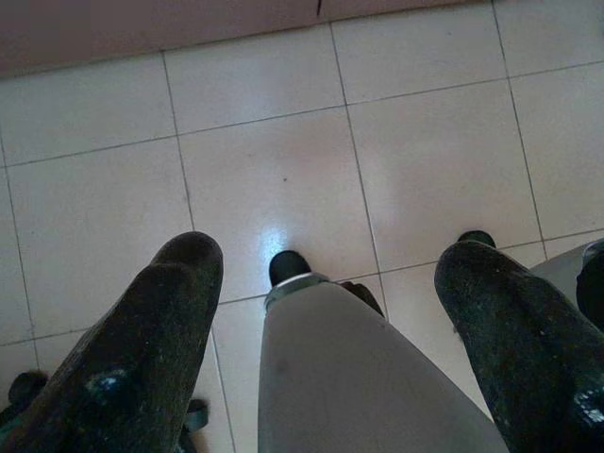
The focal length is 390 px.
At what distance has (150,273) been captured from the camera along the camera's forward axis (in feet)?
0.253

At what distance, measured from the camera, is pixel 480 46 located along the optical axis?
64.8 cm

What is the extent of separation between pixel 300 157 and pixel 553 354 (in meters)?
0.590

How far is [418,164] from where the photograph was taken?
644 mm

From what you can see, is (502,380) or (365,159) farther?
(365,159)

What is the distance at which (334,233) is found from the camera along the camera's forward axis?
0.641 m

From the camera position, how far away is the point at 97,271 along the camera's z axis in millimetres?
623

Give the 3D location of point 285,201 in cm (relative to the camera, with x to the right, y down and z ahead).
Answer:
(-3.3, -3.8, 64.0)

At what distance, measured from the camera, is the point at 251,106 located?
632 millimetres

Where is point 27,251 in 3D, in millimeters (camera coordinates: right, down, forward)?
(-456, 45, 622)

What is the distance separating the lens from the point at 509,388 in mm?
73

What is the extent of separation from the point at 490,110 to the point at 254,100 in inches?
15.77

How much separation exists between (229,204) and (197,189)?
5.9 cm

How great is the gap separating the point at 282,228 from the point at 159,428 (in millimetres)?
569

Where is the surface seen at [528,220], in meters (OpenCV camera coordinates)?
(0.381, -0.006, 0.647)

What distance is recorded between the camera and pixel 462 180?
2.117 feet

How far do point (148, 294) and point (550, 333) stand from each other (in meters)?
0.070

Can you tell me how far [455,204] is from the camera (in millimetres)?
645

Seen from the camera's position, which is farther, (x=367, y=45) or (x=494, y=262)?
(x=367, y=45)

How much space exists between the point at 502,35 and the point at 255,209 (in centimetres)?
51.7
